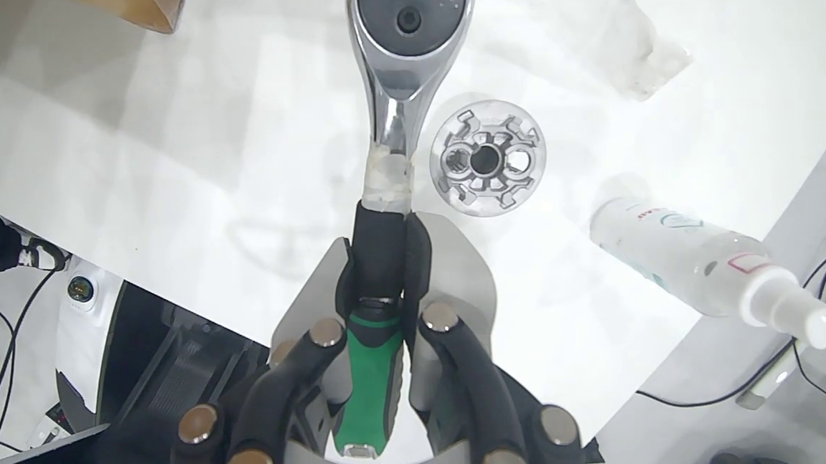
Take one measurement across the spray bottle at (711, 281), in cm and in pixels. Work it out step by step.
True size ≈ 4.0 cm
Edges: (697, 311), (737, 232)
Apparent size = √((737 - 697)² + (311 - 232)²) = 89 px
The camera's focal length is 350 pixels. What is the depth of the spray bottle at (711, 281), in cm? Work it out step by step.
Distance = focal length · true size / apparent size = 350 · 4.0 / 89 = 15.7 cm
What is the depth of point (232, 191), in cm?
25.4
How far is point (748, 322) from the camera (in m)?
0.131
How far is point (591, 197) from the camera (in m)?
0.235
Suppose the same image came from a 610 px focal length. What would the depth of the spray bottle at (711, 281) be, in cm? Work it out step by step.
Distance = focal length · true size / apparent size = 610 · 4.0 / 89 = 27.4 cm
